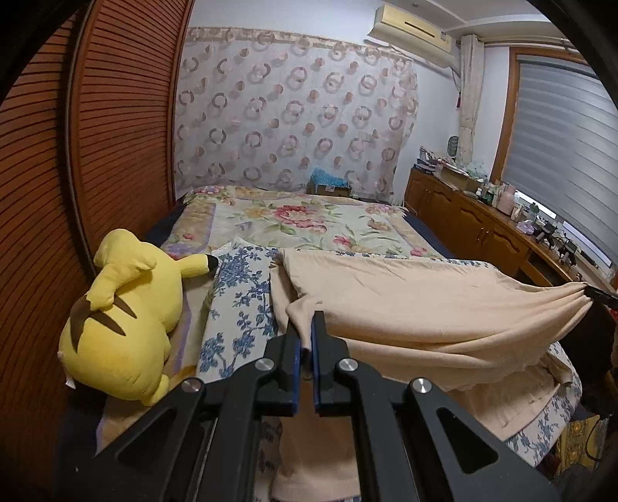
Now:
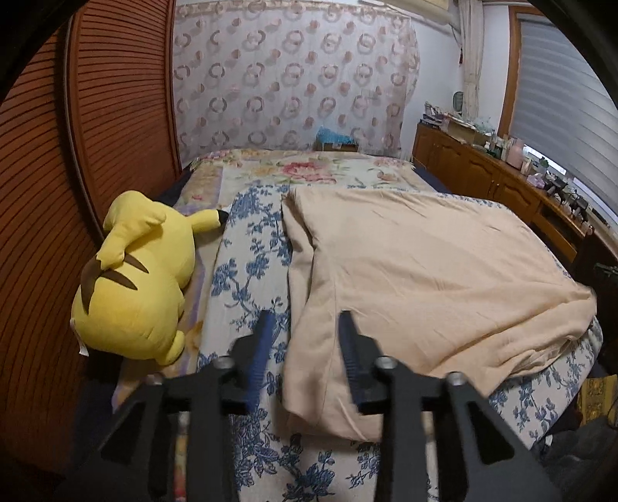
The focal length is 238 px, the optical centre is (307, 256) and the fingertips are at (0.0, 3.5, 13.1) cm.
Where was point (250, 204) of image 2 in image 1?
[239, 270]
